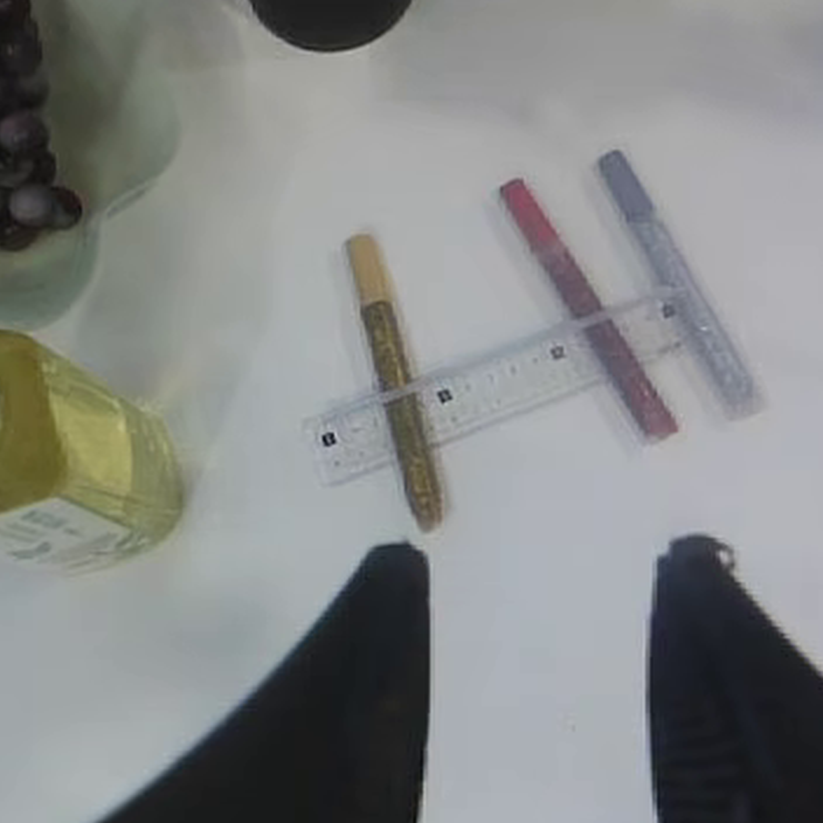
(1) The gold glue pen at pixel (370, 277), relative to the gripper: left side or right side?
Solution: My answer: left.
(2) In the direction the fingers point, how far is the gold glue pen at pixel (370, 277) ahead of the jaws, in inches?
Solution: Close to 14.3in.
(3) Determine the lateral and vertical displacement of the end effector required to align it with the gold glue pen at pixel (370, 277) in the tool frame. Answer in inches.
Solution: Move 2.7in left and 3.4in down.
